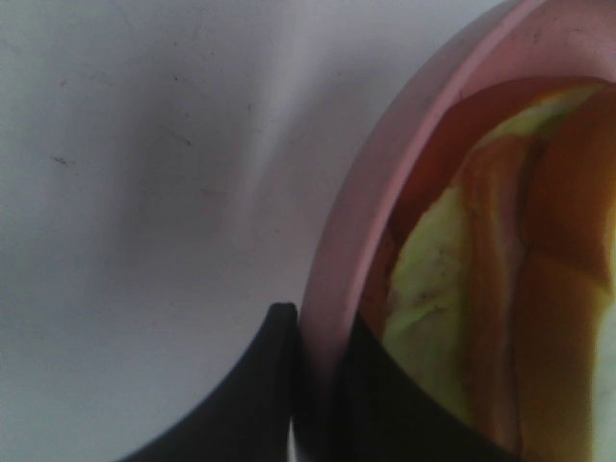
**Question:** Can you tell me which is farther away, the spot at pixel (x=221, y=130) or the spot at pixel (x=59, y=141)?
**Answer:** the spot at pixel (x=221, y=130)

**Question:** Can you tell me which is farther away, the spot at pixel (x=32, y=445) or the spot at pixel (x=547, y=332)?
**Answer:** the spot at pixel (x=32, y=445)

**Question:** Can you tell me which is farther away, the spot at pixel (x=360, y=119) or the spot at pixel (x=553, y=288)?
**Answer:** the spot at pixel (x=360, y=119)

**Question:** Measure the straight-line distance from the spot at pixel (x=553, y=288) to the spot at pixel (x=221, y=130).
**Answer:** about 0.14 m

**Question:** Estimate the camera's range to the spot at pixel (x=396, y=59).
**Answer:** about 0.24 m

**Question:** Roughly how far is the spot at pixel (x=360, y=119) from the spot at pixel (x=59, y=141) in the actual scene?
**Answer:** about 0.13 m

